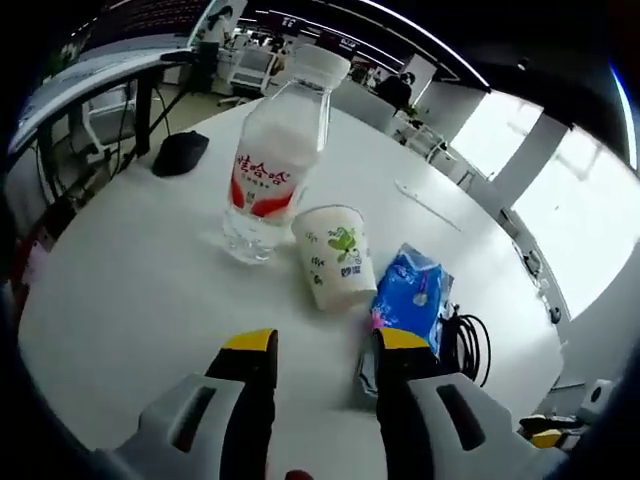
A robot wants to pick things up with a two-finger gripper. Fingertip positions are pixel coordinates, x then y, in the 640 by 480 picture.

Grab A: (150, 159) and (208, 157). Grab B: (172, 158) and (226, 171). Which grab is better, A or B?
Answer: A

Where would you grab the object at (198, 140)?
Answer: [[157, 149], [206, 160]]

